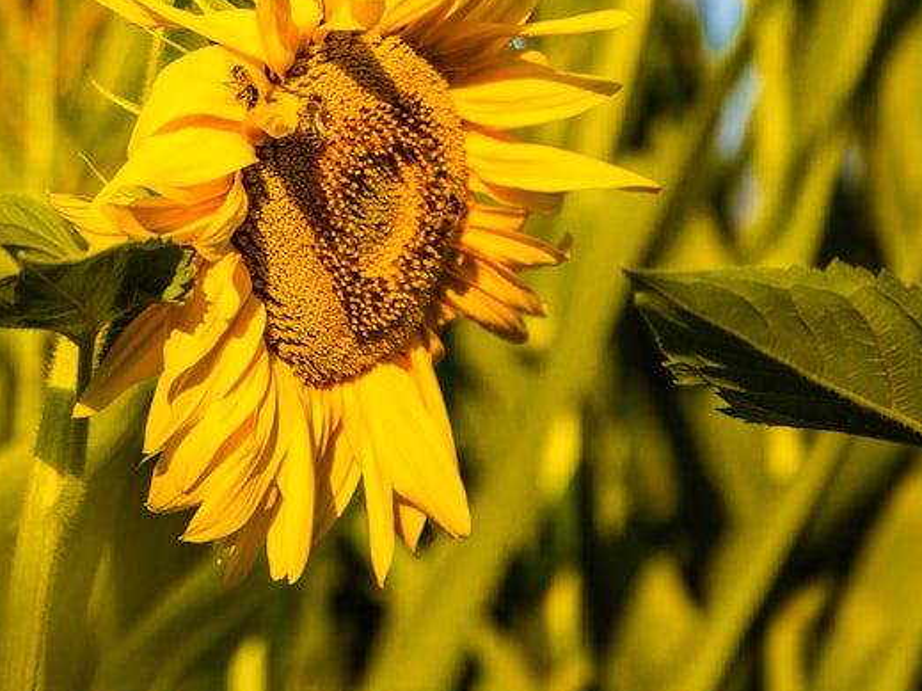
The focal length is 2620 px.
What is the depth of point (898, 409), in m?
0.586
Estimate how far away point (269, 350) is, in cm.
66.0
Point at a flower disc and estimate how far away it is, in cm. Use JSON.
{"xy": [356, 206], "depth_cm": 65.2}
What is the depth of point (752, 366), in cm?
57.6
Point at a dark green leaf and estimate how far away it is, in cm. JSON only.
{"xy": [858, 356], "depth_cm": 57.5}
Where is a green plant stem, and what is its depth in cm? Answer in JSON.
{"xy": [39, 569], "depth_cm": 58.2}
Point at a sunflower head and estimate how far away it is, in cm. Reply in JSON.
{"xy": [338, 199], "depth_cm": 65.2}
